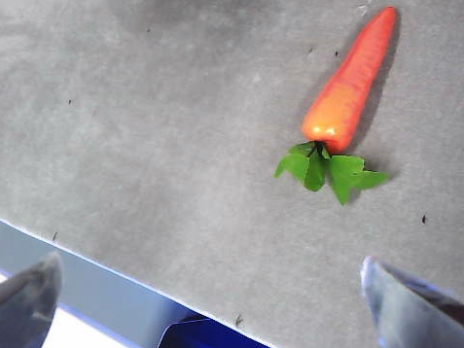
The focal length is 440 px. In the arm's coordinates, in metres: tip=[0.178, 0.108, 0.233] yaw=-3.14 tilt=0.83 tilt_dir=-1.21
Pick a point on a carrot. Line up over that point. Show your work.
Carrot: pixel (332, 118)
Spot straight below the gripper: (322, 328)
Gap right in the image ≈ 0.026 m
Gap up in the image ≈ 0.152 m
Image right, in the arm's axes = (cos(yaw), sin(yaw)) = (cos(-3.14), sin(-3.14)) = (-1.000, -0.002)
Image up, in the arm's axes = (-sin(yaw), cos(yaw)) = (0.002, -1.000)
Move = gap right × image right + gap up × image up = 0.026 × (-1.000, -0.002) + 0.152 × (0.002, -1.000) = (-0.026, -0.152) m
Target = tip + move = (0.178, 0.108) + (-0.026, -0.152) = (0.152, -0.044) m
Length of the move = √((-0.026)² + (-0.152)²) = 0.154 m
Already lined up (within 0.02 m)? 0.154 ≥ 0.02, so no
